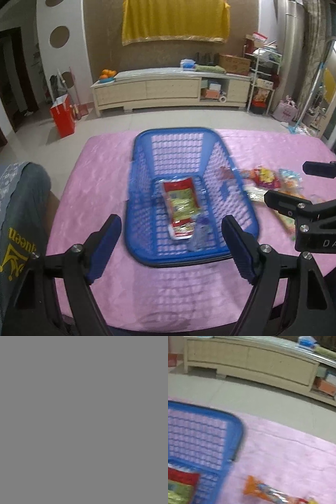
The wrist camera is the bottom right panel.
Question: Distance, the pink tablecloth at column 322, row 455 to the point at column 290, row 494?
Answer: about 155 millimetres

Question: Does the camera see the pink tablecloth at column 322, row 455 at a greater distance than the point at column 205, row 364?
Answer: nope

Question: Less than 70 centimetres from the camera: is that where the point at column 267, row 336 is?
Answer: nope

